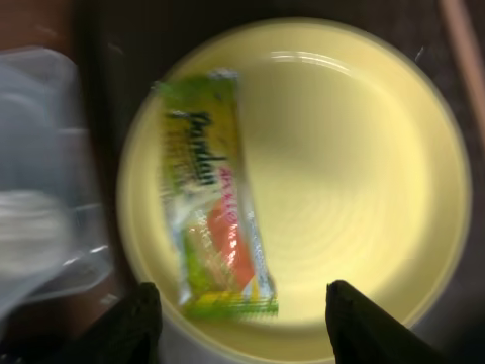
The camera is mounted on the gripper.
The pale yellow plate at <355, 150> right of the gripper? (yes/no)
yes
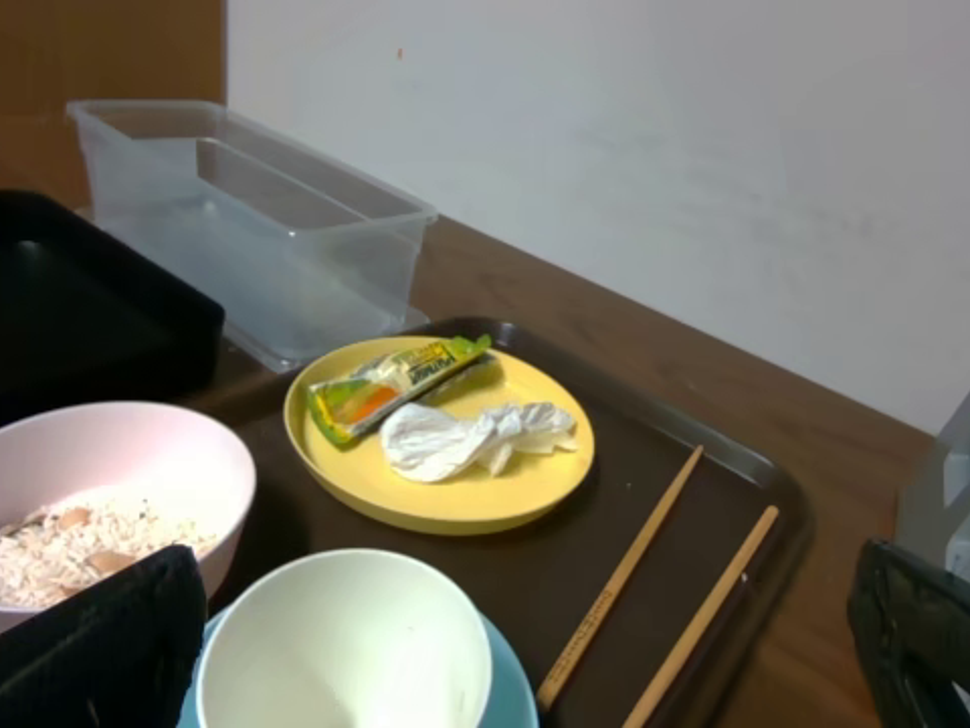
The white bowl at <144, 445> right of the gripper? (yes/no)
no
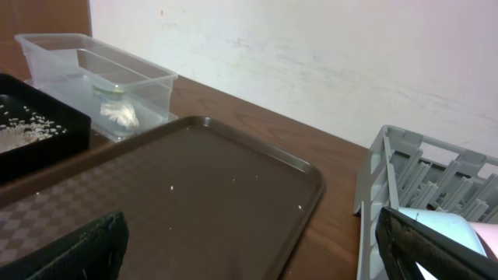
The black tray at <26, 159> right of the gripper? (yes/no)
no
